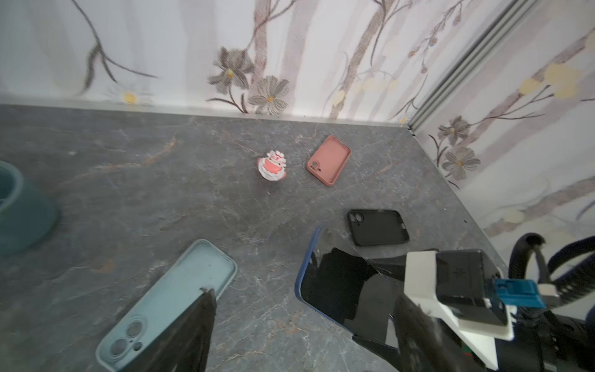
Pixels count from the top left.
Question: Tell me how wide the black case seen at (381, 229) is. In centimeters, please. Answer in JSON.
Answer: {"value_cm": 7.4}

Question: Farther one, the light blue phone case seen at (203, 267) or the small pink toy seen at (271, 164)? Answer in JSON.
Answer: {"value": "small pink toy"}

